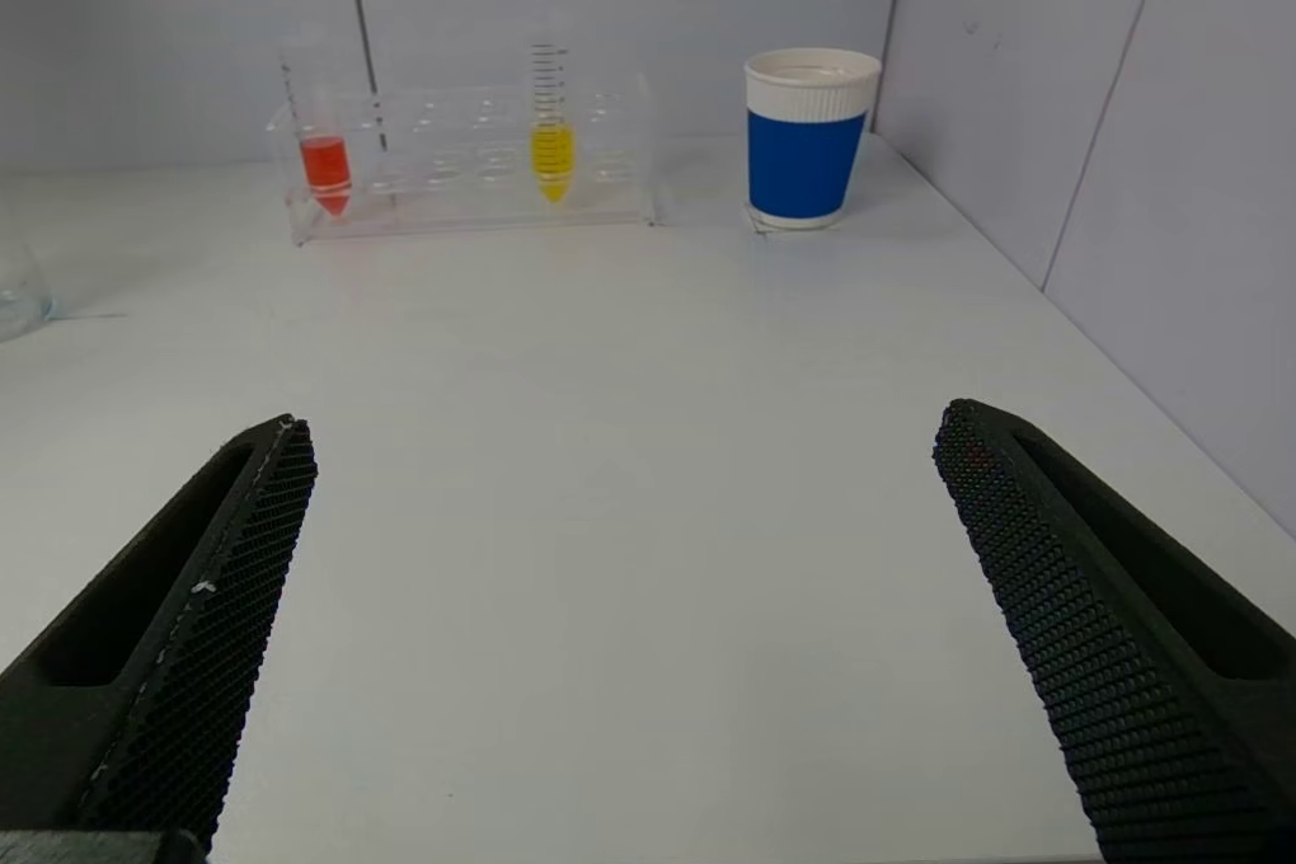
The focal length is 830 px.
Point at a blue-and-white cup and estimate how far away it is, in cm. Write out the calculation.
Location: (812, 84)
Edge pixels: (749, 138), (859, 138)
Size in pixels = 859 − 749 = 110 px
Actual size ≈ 6.4 cm
Depth = focal length × actual size / size in pixels = 830 × 6.4 / 110 = 48.3 cm
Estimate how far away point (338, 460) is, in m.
0.358
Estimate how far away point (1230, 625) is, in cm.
8.0
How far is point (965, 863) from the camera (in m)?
0.211
